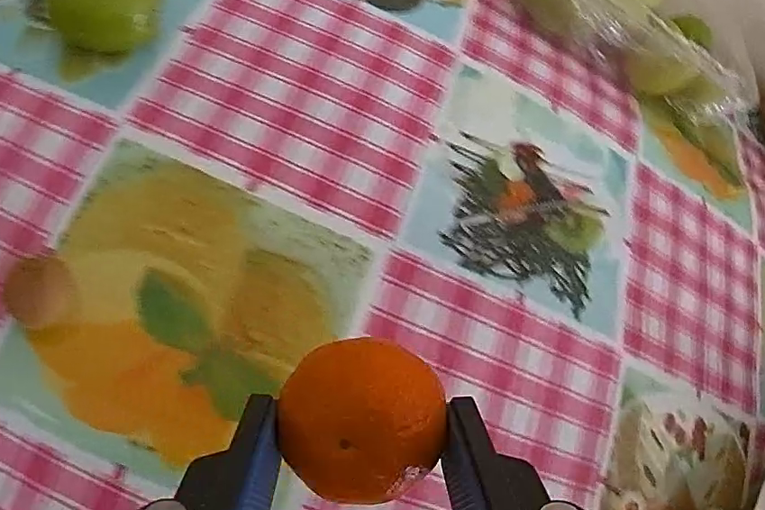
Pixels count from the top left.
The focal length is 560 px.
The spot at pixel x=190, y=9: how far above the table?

~0.0cm.

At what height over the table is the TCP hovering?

~6.4cm.

